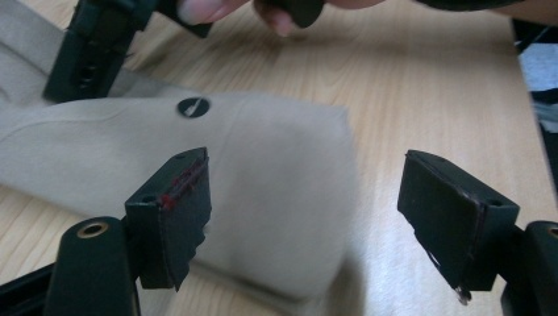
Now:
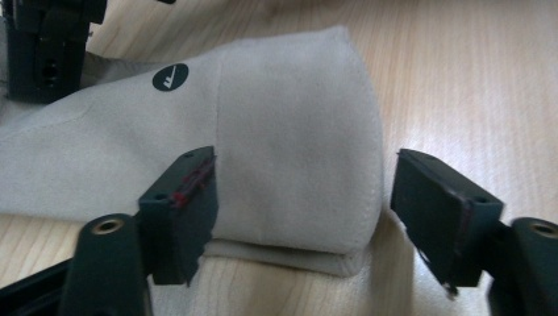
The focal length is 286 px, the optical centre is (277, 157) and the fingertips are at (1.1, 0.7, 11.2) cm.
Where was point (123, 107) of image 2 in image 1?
[143, 122]
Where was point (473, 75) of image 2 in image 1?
[444, 141]
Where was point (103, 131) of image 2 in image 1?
[119, 138]
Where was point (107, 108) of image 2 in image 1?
[128, 119]
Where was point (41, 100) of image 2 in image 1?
[69, 98]
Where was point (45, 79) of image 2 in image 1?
[80, 79]
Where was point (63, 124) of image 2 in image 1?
[85, 123]
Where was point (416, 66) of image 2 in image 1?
[400, 127]
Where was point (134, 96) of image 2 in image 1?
[156, 115]
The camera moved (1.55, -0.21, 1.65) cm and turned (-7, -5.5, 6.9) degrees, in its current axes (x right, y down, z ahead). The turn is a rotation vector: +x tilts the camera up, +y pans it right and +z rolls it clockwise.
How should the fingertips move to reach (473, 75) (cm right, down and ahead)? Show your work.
In image 1: (444, 141)
Lens distortion: small
Corrected for the turn = (444, 141) rotated by (7, 5.5, -6.9) degrees = (481, 80)
Parallax in x = 481 − 473 = 8 px, too small to triangulate
Estimated depth ≈ 13.1 cm
Right of the camera = (x − centre x) × depth ÷ focal length = (473 − 277) × 13.1 ÷ 286 = 9.0 cm
Down from the camera = (y − centre y) × depth ÷ focal length = (75 − 157) × 13.1 ÷ 286 = -3.8 cm
Offset = (right, down, depth) − fingertips = (9.0, -3.8, 13.1) − (1.1, 0.7, 11.2) = (7.9, -4.5, 1.9) cm
If I closed now, would that point be between the fingertips? no
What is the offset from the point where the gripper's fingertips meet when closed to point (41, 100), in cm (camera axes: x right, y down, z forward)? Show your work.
In image 1: (69, 98)
Lens distortion: small
Corrected for the turn = (69, 98) rotated by (7, 5.5, -6.9) degrees = (96, 89)
Parallax in x = 96 − 41 = 55 px
Pixels from centre = 96 − 277 = -181 px
Depth = (focal length × move right − pixels from centre × move ahead) ÷ parallax = (286 × 1.55 − (-181) × 1.65) ÷ 55 = (443.3 − (-298.65)) ÷ 55 = 741.95 ÷ 55 = 13.5 cm
Right of the camera ≈ -11.3 cm
Down from the camera ≈ -2.7 cm
Offset = (right, down, depth) − fingertips = (-11.3, -2.7, 13.5) − (1.1, 0.7, 11.2) = (-12.4, -3.4, 2.3) cm
If I closed now, would that point be between the fingertips? no
